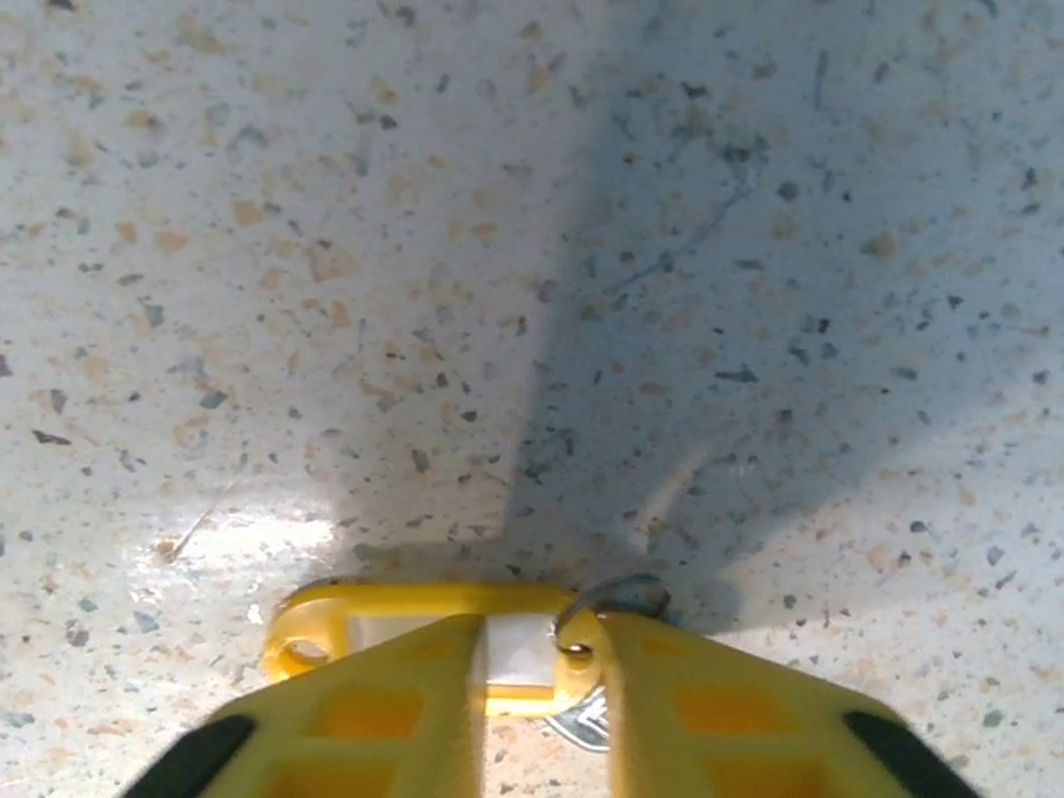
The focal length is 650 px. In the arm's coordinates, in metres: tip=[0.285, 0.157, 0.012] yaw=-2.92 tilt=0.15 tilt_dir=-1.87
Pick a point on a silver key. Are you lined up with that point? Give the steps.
Silver key: pixel (582, 719)
Where the gripper would land: (543, 644)
Offset right in the image ≈ 0.006 m
Offset up in the image ≈ -0.017 m
Image right, in the arm's axes = (cos(yaw), sin(yaw)) = (cos(-2.92), sin(-2.92)) = (-0.976, -0.220)
Image up, in the arm's axes = (-sin(yaw), cos(yaw)) = (0.220, -0.976)
Move = offset right × image right + offset up × image up = 0.006 × (-0.976, -0.220) + (-0.017) × (0.220, -0.976) = (-0.010, 0.015) m
Target = tip + move = (0.285, 0.157) + (-0.010, 0.015) = (0.275, 0.172) m
Length of the move = √((-0.010)² + 0.015²) = 0.018 m
Lined up (within 0.02 m)? 0.018 < 0.02, so yes
